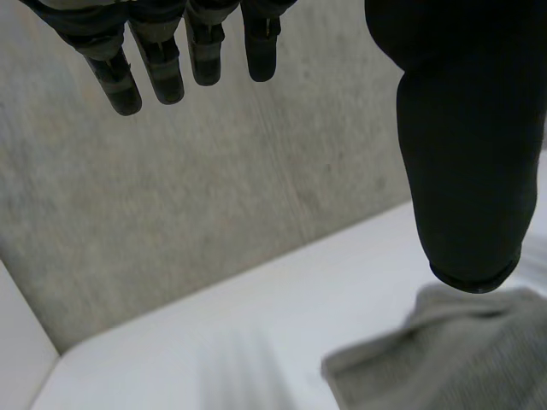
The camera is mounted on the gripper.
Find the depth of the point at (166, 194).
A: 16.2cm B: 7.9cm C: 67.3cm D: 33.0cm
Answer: C
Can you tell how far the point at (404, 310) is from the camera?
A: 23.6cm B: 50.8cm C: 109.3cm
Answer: B
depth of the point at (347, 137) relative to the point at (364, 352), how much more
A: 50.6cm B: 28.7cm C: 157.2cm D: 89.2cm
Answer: B
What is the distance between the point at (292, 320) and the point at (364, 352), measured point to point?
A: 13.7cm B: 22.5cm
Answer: A
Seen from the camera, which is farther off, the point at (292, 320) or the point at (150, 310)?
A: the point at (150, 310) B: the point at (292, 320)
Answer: A
